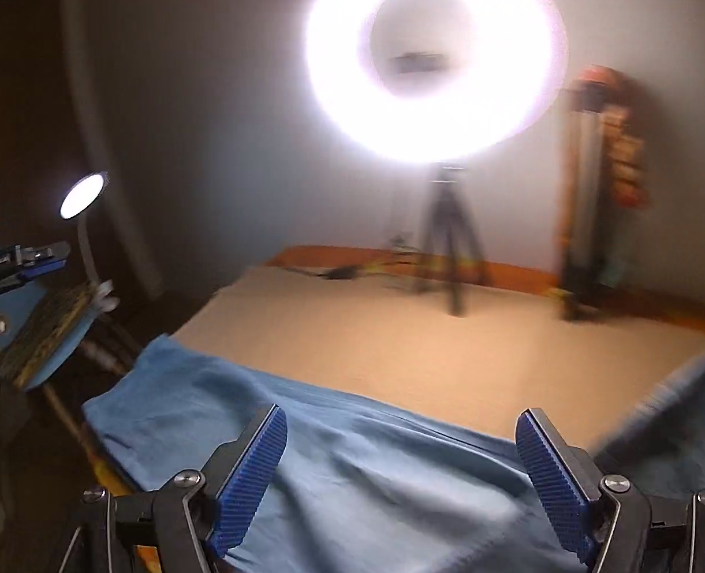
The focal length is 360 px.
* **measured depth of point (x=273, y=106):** 65.7 centimetres
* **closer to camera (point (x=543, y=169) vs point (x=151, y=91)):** point (x=543, y=169)
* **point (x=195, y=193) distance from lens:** 102.3 centimetres
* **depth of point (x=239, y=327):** 59.1 centimetres
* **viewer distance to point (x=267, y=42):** 57.1 centimetres
